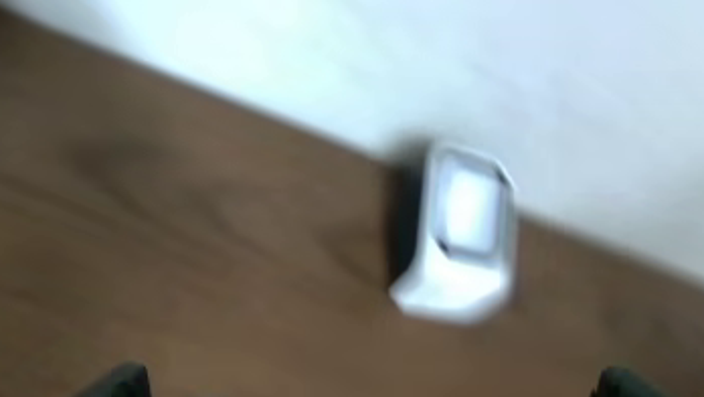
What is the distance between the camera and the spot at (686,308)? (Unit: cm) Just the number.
77.8
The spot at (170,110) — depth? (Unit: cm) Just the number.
52.4
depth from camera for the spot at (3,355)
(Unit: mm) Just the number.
390
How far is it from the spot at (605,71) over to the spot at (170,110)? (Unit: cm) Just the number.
35.1
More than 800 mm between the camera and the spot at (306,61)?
No.
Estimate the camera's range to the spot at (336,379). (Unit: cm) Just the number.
49.4
